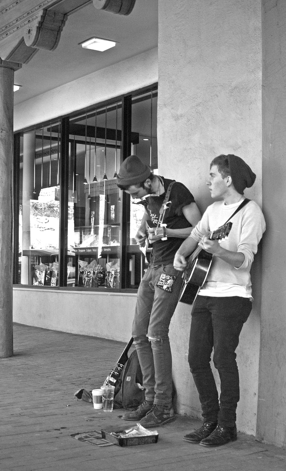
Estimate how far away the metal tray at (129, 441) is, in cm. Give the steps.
Edges: (102, 436), (158, 435)
Actual size ≈ 38.2 cm
Apparent size = √((158 - 102)² + (436 - 435)²) = 56 px
Focal length ≈ 570 px
Distance from the camera = focal length · actual size / apparent size = 570 · 38.2 / 56 = 388.8 cm
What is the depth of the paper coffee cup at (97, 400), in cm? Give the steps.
Edges: (96, 389), (97, 409)
Actual size ≈ 17.0 cm
Apparent size = √((97 - 96)² + (409 - 389)²) = 20 px
Distance from the camera = focal length · actual size / apparent size = 570 · 17.0 / 20 = 484.5 cm
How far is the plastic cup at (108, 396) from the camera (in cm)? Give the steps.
Edges: (108, 384), (107, 411)
Actual size ≈ 22.9 cm
Apparent size = √((108 - 107)² + (411 - 384)²) = 27 px
Distance from the camera = focal length · actual size / apparent size = 570 · 22.9 / 27 = 483.4 cm
